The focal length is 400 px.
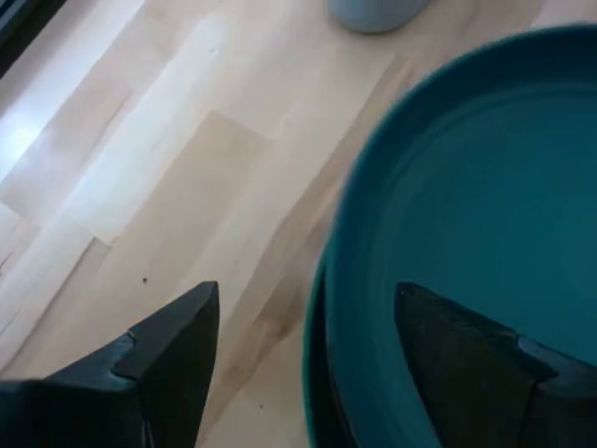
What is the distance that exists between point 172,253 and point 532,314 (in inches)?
6.48

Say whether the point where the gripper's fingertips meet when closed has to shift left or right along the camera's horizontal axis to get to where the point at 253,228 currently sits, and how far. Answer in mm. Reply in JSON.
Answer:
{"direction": "left", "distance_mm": 27}

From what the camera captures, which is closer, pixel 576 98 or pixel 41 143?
pixel 576 98

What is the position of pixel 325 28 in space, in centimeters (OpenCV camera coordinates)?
(1.5, -11.6, 24.0)

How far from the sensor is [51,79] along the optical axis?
0.244 m

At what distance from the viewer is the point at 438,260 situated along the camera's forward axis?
6.09 inches

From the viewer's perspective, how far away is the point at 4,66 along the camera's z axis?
24.7 centimetres

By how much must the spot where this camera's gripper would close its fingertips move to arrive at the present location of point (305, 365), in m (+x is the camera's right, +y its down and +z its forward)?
(0.000, 0.034, 0.045)

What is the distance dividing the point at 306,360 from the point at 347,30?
0.615ft

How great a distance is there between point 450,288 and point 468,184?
0.041 metres

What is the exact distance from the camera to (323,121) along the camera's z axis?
0.223 m

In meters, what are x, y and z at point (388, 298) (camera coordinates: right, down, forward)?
(0.032, 0.026, 0.144)

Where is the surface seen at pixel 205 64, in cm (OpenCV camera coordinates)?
(-5.6, -9.6, 23.9)

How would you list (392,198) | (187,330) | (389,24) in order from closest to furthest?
(187,330) → (392,198) → (389,24)

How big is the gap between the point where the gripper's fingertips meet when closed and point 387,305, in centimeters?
4.4

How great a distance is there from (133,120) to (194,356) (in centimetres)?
19.2

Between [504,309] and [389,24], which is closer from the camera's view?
[504,309]

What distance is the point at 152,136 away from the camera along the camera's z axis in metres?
0.228

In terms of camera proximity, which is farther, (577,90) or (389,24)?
(389,24)

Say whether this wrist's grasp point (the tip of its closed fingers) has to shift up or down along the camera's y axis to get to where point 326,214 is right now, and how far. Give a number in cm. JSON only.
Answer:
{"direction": "up", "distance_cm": 2.5}

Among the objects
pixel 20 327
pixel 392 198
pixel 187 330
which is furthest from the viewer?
pixel 20 327

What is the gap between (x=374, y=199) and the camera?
14.7 centimetres

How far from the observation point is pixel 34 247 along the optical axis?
213mm

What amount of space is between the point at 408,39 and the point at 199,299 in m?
0.207

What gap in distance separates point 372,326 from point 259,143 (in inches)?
4.90

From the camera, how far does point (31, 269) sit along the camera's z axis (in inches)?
8.26

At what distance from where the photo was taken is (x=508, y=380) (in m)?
0.066
